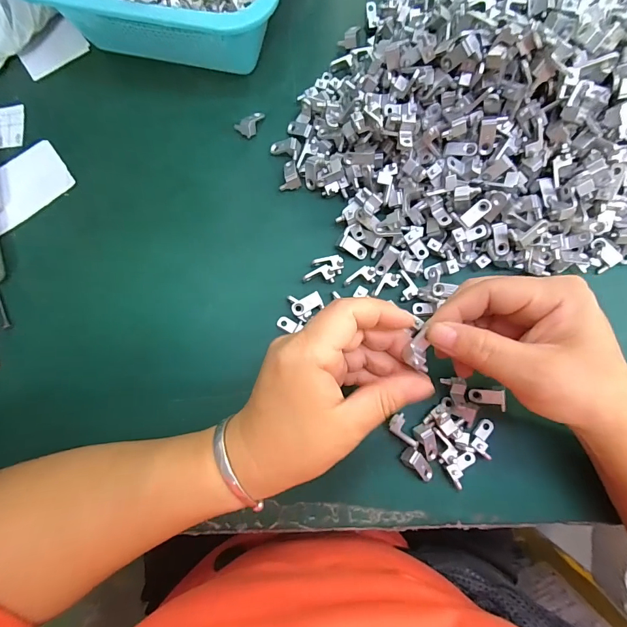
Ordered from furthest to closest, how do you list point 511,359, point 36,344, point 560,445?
point 36,344 > point 560,445 > point 511,359

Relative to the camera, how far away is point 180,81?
0.31 metres

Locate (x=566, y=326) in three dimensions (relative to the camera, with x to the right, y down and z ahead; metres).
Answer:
(0.125, 0.006, 0.180)

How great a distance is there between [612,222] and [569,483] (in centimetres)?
18.2

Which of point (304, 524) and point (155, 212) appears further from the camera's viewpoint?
point (155, 212)

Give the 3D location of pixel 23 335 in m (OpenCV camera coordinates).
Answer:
(-0.219, 0.017, 0.275)

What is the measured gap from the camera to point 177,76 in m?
0.31

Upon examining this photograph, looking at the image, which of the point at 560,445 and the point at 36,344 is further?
the point at 36,344

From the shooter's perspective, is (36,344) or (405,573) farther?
(36,344)

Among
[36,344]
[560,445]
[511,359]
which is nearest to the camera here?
[511,359]

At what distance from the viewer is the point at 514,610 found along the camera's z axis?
0.27m

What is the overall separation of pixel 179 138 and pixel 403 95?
18.0 cm

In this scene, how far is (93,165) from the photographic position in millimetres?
295

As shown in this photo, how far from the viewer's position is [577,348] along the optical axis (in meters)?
0.18

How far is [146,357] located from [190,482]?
0.379 feet

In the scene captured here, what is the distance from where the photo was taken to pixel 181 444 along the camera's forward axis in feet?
0.66

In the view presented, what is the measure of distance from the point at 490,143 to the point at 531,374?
0.17 m

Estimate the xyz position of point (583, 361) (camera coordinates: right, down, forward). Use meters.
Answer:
(0.131, 0.023, 0.176)

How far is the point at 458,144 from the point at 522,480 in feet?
0.78

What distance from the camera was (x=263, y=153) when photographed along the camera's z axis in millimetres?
298

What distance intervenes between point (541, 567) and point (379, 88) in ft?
2.48

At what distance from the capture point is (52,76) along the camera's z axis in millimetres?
316

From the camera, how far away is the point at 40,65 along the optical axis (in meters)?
0.32
